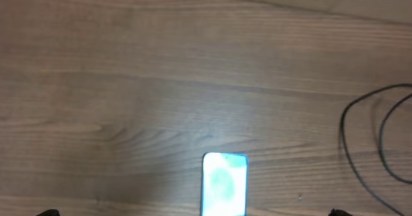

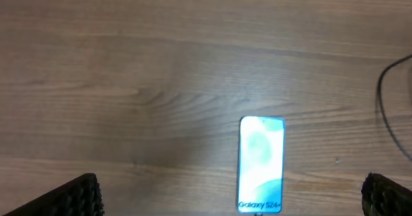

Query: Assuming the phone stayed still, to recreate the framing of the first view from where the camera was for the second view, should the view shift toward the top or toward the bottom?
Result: toward the top
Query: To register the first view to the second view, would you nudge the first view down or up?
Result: up
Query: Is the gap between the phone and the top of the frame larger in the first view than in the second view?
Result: yes
